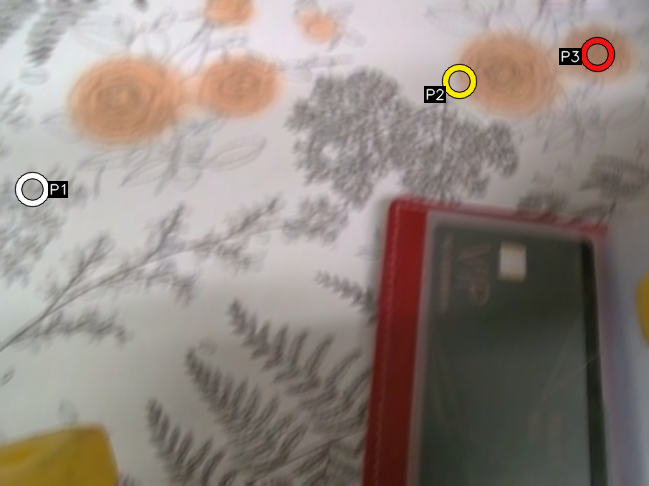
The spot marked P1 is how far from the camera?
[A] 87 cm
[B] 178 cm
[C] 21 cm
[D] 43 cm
[C] 21 cm

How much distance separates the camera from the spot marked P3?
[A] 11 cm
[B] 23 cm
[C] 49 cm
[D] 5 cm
[B] 23 cm

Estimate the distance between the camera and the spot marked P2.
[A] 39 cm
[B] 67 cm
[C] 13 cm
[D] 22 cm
[D] 22 cm

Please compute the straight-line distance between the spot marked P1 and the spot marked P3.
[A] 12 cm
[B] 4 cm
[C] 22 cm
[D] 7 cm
[C] 22 cm

